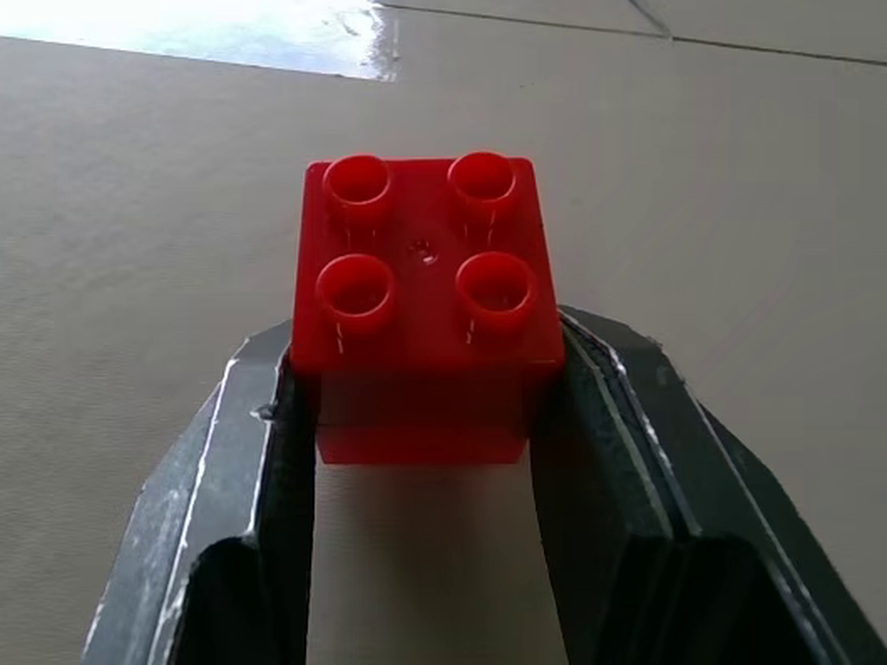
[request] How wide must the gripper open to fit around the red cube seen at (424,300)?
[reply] I'd put it at 31 mm.
